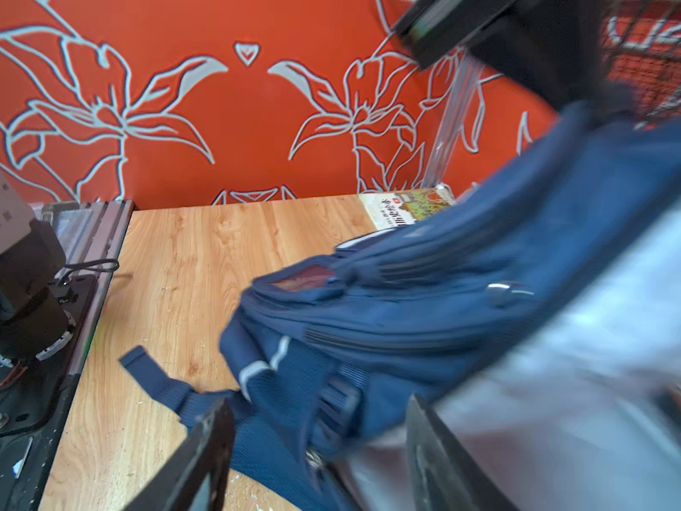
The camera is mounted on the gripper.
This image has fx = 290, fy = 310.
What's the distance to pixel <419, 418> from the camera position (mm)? 86
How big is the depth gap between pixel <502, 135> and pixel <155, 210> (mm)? 93
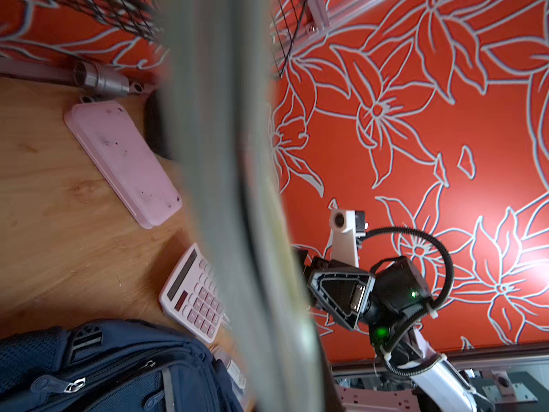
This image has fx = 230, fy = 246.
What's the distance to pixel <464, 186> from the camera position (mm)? 572
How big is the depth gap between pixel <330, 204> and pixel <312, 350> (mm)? 629
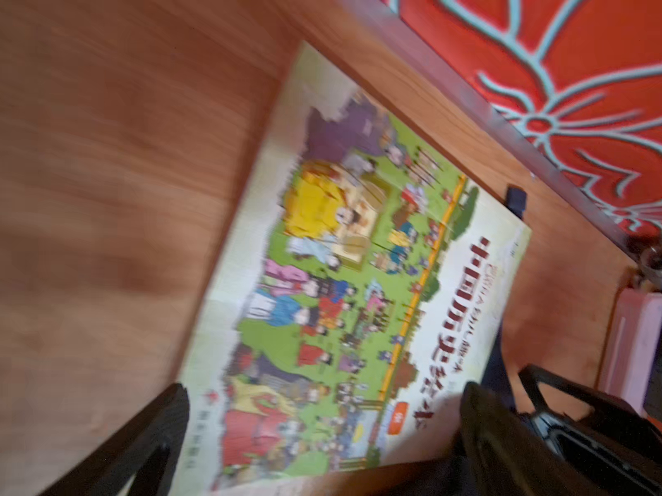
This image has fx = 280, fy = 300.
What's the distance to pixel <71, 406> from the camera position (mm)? 105
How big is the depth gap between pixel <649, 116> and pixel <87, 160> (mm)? 105
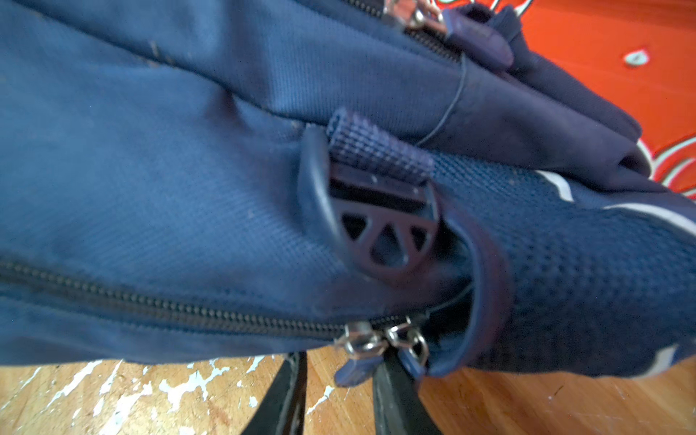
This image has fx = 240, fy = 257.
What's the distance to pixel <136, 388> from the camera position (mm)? 182
